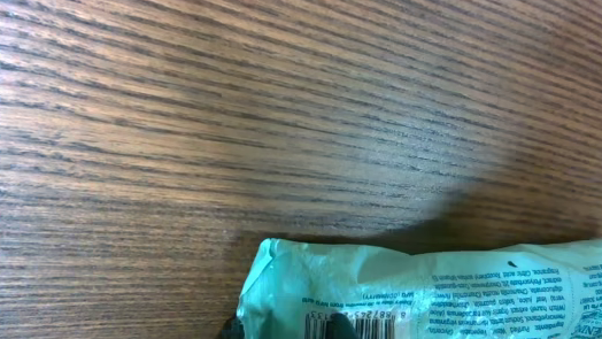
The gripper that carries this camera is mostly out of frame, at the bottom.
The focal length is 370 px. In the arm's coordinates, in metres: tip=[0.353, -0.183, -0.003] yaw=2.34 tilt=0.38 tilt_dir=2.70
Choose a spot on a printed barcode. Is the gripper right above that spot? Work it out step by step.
Printed barcode: pixel (381, 336)
Going straight down, the gripper lands at: (293, 338)
Error right in the picture ≈ 0.023 m
Error up in the picture ≈ -0.001 m
Picture right, in the arm's axes = (cos(yaw), sin(yaw)) = (cos(2.34), sin(2.34)) = (-0.696, 0.718)
Picture up, in the arm's axes = (-sin(yaw), cos(yaw)) = (-0.718, -0.696)
Move = error right · picture right + error up · picture up = 0.023 · (-0.696, 0.718) + (-0.001) · (-0.718, -0.696) = (-0.015, 0.017) m
Goal = tip + move = (0.353, -0.183) + (-0.015, 0.017) = (0.338, -0.166) m
Length of the move = √((-0.015)² + 0.017²) = 0.023 m
Lined up (within 0.02 m)? 0.023 ≥ 0.02, so no
